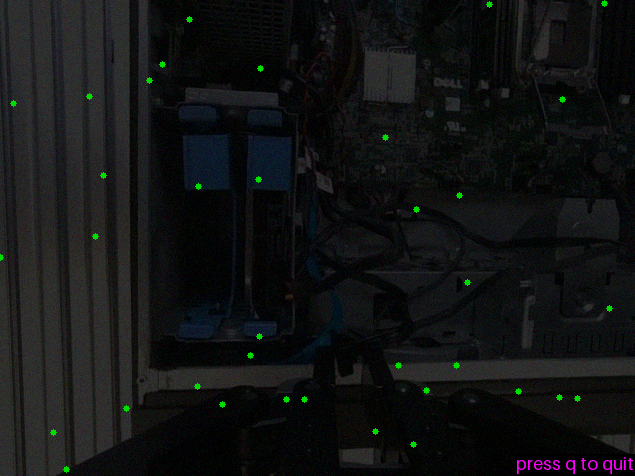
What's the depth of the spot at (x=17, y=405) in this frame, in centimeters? 32.4 centimetres
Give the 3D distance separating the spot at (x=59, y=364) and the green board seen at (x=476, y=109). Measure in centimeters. 42.4 centimetres
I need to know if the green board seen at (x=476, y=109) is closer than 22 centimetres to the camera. no
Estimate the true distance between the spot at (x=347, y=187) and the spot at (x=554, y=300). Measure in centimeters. 18.1 centimetres
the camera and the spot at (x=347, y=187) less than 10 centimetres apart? no
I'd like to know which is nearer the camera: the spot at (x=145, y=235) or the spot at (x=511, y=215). the spot at (x=145, y=235)
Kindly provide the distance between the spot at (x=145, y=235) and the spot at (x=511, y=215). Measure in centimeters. 32.9 centimetres
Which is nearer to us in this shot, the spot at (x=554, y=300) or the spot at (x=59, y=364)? the spot at (x=554, y=300)
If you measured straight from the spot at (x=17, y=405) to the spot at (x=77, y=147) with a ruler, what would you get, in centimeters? 22.1 centimetres
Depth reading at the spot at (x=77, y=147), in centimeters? 32.3 centimetres
